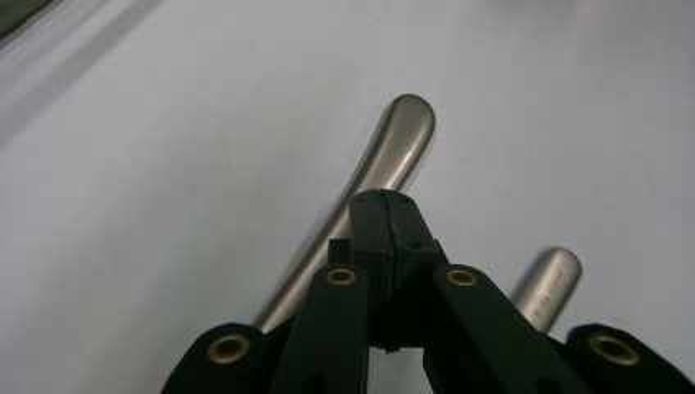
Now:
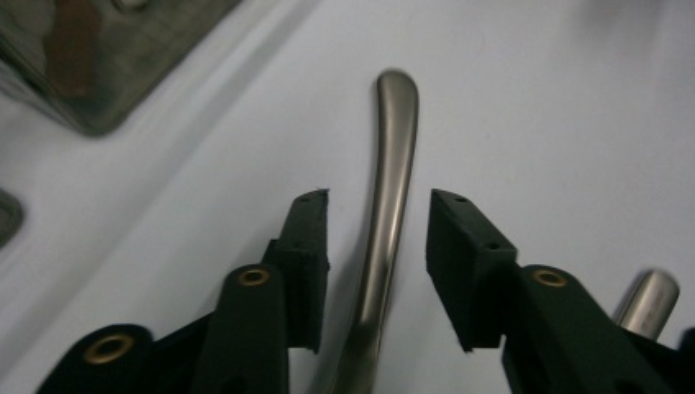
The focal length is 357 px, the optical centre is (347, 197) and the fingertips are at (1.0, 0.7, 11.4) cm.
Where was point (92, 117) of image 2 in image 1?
out of view
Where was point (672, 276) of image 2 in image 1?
[577, 254]
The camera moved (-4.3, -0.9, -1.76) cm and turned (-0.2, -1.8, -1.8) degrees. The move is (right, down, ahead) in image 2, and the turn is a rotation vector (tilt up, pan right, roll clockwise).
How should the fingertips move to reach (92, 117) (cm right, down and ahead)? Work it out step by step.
Match in image 1: out of view, so can't triangulate
Estimated depth ≈ 12.8 cm
Right of the camera ≈ -9.3 cm
Down from the camera ≈ -2.9 cm
From the fingertips = (right, down, depth) - fingertips = (-9.3, -2.9, 12.8) - (1.0, 0.7, 11.4) = (-10.3, -3.6, 1.4) cm
Would closing now pinch that exact spot? no
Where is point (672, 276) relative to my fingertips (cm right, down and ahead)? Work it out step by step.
Match in image 1: (577, 254)
Lens distortion: small
Corrected for the turn = (577, 254) rotated by (0.2, 1.8, 1.8) degrees = (591, 261)
Disparity in x = 591 - 672 = -81 px
Pixels from centre = 591 - 347 = 244 px
Depth = (focal length * move right - pixels from centre * move ahead) / disparity = (357 * (-4.3) - 244 * (-1.76)) / (-81) = (-1535.1 - (-429.44)) / (-81) = -1105.66 / (-81) = 13.7 cm
Right of the camera = (x - centre x) * depth / focal length = (672 - 347) * 13.7 / 357 = 12.5 cm
Down from the camera = (y - centre y) * depth / focal length = (276 - 197) * 13.7 / 357 = 3.0 cm
From the fingertips = (right, down, depth) - fingertips = (12.5, 3.0, 13.7) - (1.0, 0.7, 11.4) = (11.5, 2.3, 2.3) cm
Would closing now pinch that exact spot? no
